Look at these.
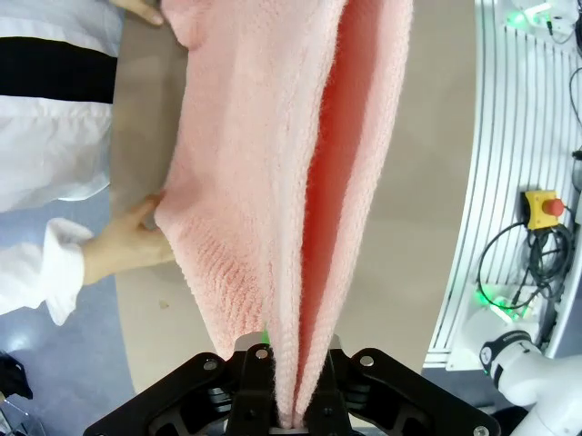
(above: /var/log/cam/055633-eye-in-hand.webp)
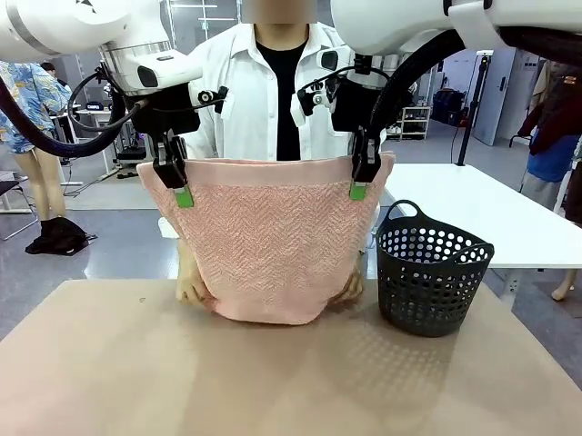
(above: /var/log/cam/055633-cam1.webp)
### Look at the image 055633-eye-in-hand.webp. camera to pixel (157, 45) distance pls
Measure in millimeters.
around 455 millimetres

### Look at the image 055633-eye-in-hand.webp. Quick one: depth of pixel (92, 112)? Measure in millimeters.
around 429 millimetres

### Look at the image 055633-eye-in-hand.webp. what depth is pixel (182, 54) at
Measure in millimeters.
around 458 millimetres

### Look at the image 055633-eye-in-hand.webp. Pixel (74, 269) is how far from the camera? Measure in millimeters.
around 345 millimetres

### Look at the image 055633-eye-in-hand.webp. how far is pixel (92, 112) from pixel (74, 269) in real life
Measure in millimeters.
around 248 millimetres

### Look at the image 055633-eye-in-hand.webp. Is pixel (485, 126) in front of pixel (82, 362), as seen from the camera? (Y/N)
Y

